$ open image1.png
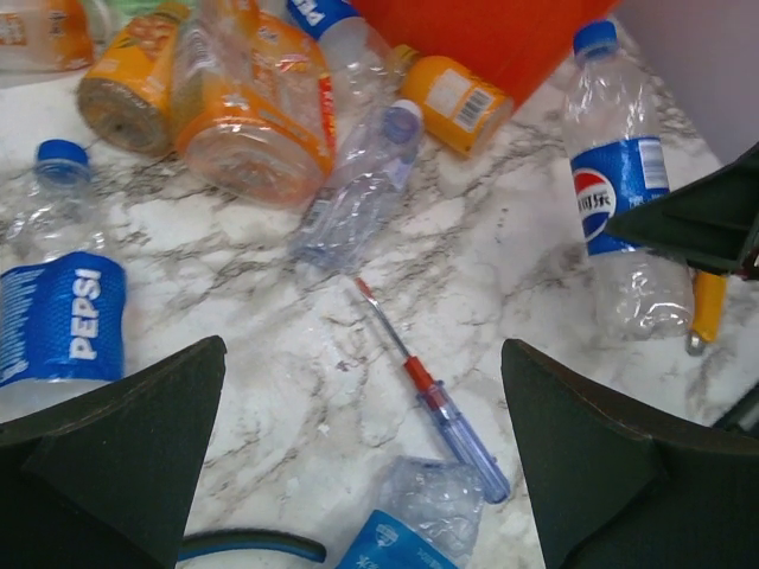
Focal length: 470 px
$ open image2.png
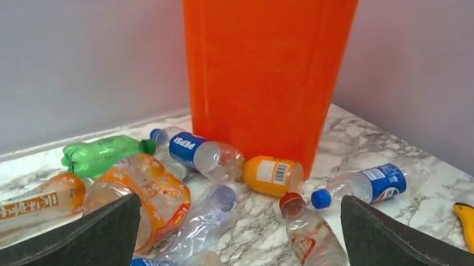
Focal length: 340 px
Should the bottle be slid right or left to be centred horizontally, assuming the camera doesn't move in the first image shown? Left
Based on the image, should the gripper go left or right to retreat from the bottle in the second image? Left
